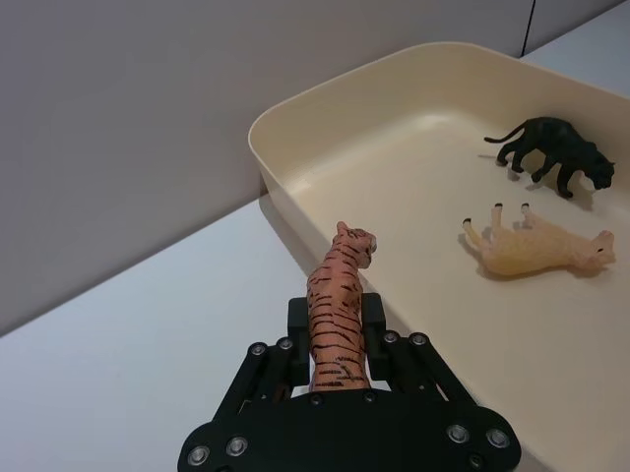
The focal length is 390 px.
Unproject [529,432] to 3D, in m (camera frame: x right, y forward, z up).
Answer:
(0.122, 0.221, -0.116)

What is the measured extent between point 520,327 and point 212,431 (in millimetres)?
226

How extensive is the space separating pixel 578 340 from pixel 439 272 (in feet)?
0.321

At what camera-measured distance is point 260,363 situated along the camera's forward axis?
144 mm

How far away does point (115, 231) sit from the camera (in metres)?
0.318

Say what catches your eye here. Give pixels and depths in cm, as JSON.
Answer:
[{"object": "tiger", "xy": [338, 317], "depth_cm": 15.7}, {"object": "tan animal", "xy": [536, 252], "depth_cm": 27.2}, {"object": "box", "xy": [295, 137], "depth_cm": 36.2}]

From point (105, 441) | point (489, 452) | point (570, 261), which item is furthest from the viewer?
point (570, 261)

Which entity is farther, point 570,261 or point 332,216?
point 332,216

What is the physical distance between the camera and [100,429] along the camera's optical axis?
0.822 feet

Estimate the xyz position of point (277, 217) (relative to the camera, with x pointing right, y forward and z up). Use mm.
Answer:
(-37, 366, 12)

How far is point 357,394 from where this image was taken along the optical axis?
119 mm

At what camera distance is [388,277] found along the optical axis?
29.8 cm

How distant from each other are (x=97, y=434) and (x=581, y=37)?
0.703 m

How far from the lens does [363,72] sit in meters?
0.364

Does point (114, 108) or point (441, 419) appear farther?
point (114, 108)

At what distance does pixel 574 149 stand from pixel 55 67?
0.375 m

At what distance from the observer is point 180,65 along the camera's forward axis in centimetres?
27.4

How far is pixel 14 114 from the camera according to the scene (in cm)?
23.4
